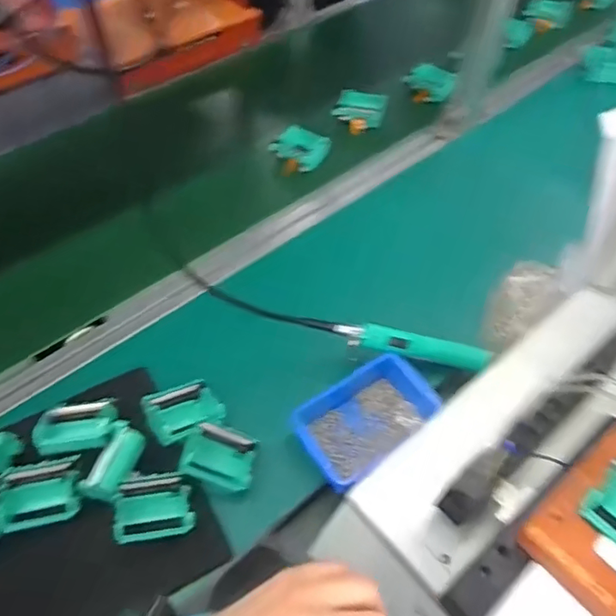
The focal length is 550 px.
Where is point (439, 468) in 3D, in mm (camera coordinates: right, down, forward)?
(115, 141, 485)

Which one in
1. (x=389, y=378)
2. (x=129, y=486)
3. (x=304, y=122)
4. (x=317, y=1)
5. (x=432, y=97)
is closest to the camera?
(x=129, y=486)

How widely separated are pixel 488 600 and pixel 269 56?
3.517ft

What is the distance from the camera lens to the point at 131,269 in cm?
105.9

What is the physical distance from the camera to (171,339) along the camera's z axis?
735 mm

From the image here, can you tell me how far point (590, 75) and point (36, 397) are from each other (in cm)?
106.2

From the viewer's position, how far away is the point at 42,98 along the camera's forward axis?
3.124 feet

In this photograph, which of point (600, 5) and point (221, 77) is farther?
point (600, 5)

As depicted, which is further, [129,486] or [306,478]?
[306,478]

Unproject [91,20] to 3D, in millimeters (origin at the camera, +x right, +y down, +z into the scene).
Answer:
(-380, -505, 964)

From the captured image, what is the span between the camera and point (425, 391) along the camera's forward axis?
625 millimetres

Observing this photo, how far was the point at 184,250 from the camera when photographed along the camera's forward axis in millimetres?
1097

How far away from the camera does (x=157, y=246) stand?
3.526ft

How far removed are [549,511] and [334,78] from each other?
1.253 metres

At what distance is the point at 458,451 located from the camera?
1.612ft

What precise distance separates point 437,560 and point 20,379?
517 mm

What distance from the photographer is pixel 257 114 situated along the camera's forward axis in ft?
3.902

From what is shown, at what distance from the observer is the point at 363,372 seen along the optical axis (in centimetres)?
62.1

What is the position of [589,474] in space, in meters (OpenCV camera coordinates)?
(0.200, 0.118, 0.393)

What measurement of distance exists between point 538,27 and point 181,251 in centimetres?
94.3

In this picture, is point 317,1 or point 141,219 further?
point 317,1

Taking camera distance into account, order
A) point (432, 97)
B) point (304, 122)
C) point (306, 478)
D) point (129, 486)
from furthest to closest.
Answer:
1. point (304, 122)
2. point (432, 97)
3. point (306, 478)
4. point (129, 486)

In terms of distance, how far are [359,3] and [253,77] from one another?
0.397 m
